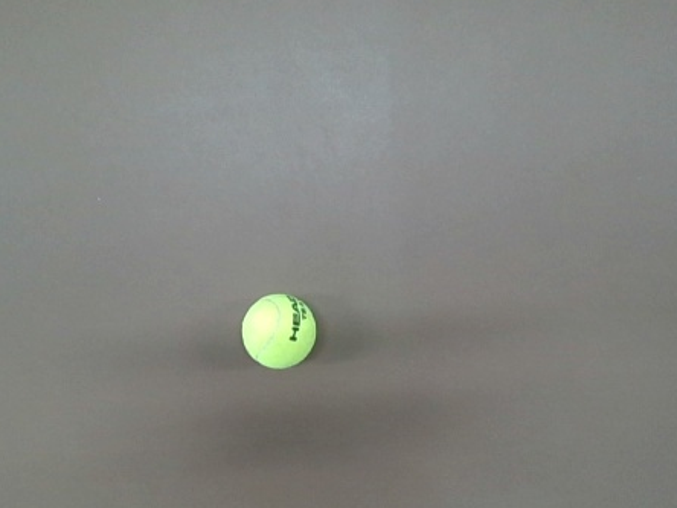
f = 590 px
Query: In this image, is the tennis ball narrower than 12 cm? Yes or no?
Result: yes
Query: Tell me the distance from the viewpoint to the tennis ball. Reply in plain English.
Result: Looking through the camera, the tennis ball is about 50.3 cm away.
